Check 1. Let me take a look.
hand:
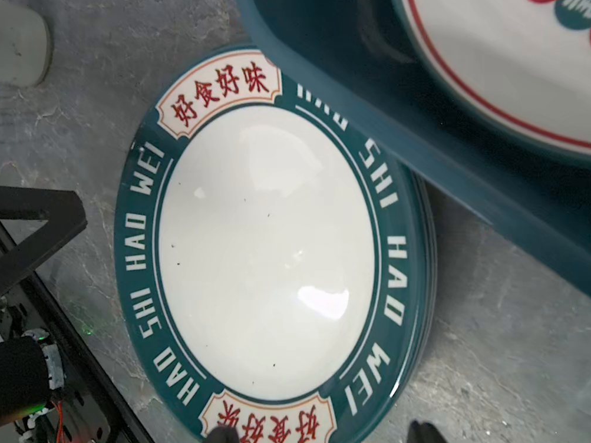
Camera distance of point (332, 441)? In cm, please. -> 17.8
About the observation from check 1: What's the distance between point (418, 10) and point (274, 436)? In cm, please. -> 19.6
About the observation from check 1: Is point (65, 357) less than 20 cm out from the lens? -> no
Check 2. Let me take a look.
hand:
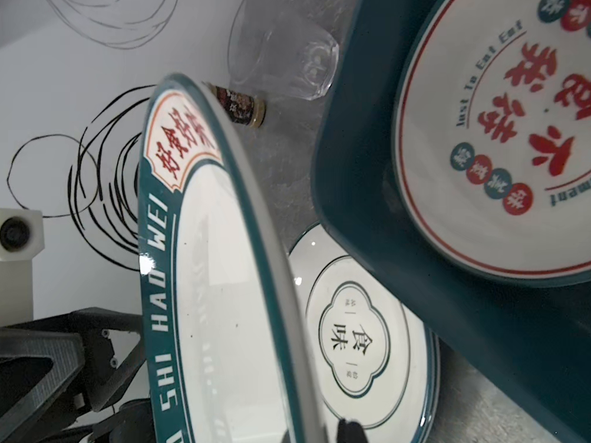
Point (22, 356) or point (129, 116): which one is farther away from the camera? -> point (129, 116)
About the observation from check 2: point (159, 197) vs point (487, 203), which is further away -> point (487, 203)
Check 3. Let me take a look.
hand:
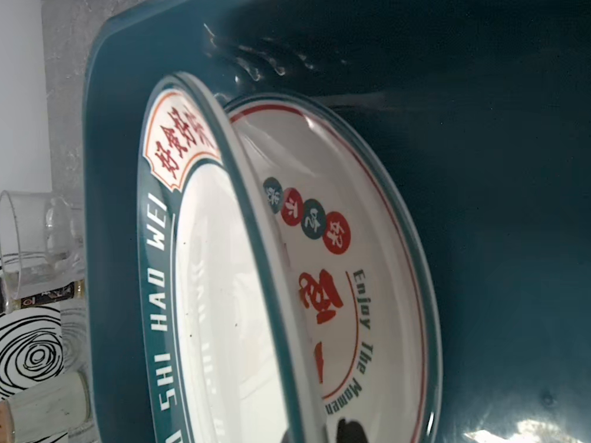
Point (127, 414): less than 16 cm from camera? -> no
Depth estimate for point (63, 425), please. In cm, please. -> 51.0
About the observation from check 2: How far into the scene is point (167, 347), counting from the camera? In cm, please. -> 22.5
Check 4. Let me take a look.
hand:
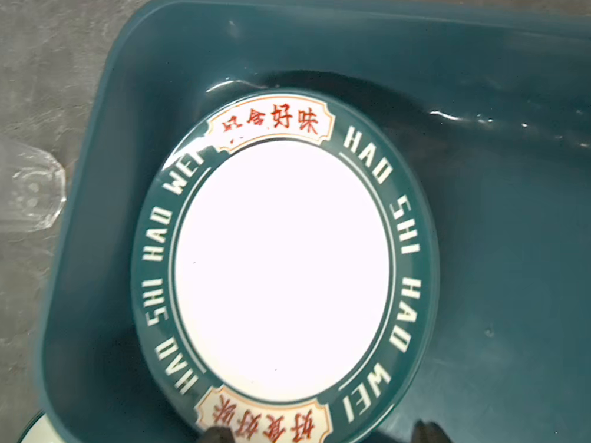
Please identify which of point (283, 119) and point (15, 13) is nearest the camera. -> point (283, 119)
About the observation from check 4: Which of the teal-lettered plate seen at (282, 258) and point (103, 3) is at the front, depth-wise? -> teal-lettered plate seen at (282, 258)
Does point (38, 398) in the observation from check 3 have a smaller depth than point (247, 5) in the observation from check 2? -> yes
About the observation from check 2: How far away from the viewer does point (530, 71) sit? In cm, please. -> 22.1
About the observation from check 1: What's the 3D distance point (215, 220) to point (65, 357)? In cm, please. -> 21.8
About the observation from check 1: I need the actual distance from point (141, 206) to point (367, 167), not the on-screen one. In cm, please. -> 15.6
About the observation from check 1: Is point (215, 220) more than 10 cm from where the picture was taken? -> yes
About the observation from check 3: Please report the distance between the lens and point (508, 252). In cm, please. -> 13.6
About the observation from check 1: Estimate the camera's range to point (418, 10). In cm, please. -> 15.2
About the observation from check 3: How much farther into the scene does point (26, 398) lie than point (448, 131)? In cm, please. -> 34.6
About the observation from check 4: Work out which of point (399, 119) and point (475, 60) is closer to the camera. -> point (475, 60)
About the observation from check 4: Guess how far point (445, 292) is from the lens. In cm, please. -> 21.6
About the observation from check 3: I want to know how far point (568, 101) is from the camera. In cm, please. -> 11.8
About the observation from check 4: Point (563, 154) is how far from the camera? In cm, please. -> 19.7
